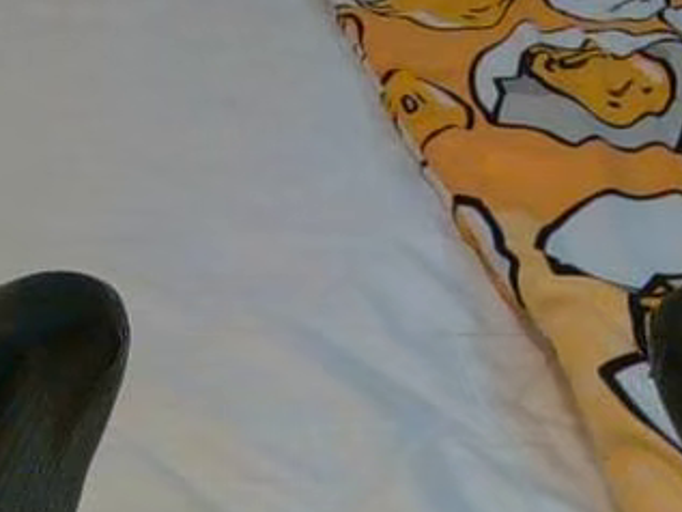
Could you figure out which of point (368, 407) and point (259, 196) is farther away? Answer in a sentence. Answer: Point (259, 196) is the more distant one.
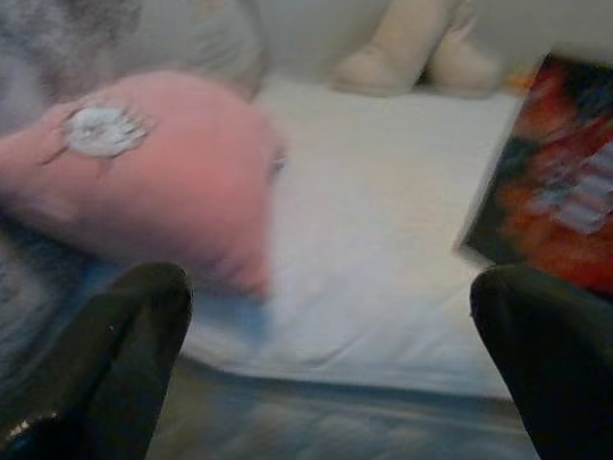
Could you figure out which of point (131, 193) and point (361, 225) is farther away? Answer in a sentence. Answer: Point (361, 225) is the more distant one.
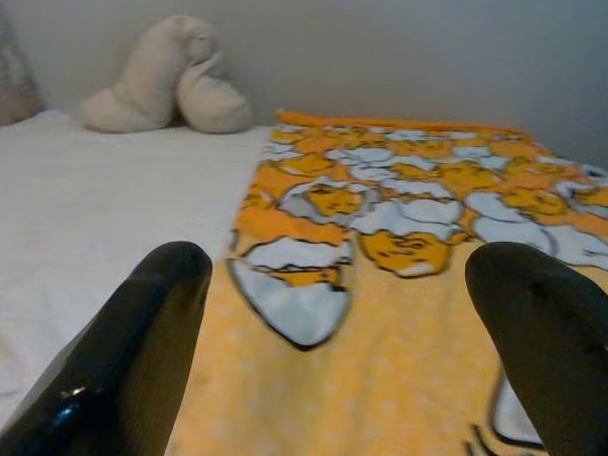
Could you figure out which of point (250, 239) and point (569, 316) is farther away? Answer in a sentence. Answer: Point (250, 239) is the more distant one.
